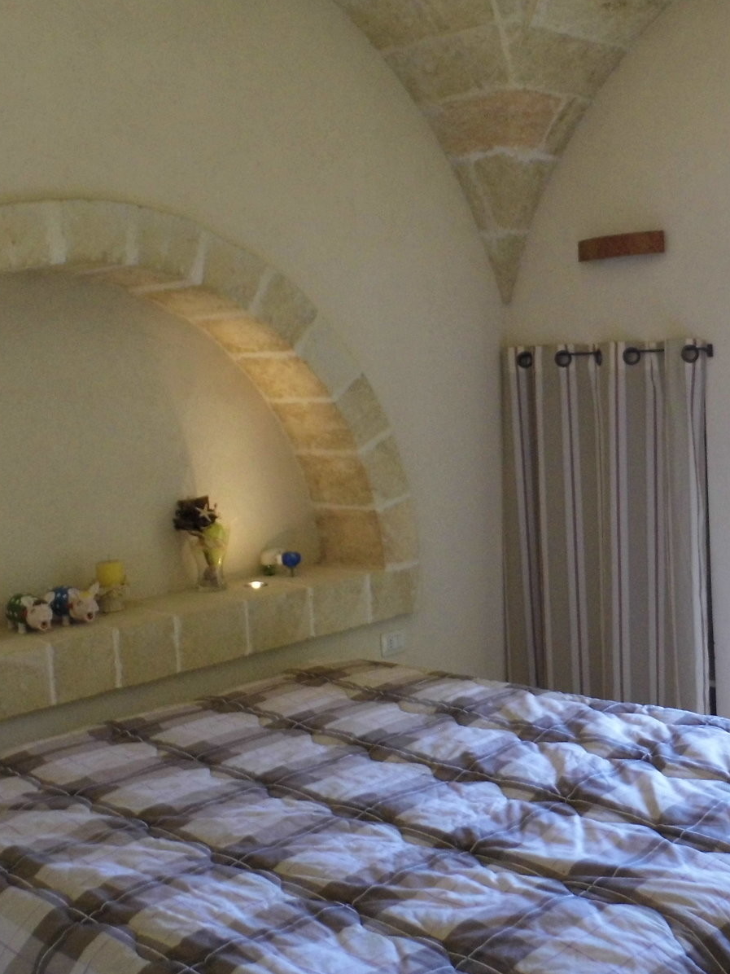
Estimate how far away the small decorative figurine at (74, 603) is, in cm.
367.0
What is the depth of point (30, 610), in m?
3.544
